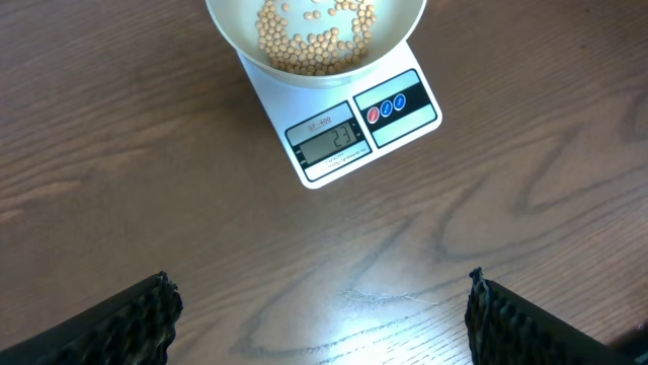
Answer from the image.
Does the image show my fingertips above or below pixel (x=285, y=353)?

The fingertips appear above pixel (x=285, y=353) in the image.

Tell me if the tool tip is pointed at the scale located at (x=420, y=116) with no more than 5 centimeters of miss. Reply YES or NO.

NO.

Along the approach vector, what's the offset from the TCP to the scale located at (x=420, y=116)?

9.6 inches along the approach axis.

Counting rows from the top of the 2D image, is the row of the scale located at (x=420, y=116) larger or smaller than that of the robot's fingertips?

The row number is smaller for the scale located at (x=420, y=116).

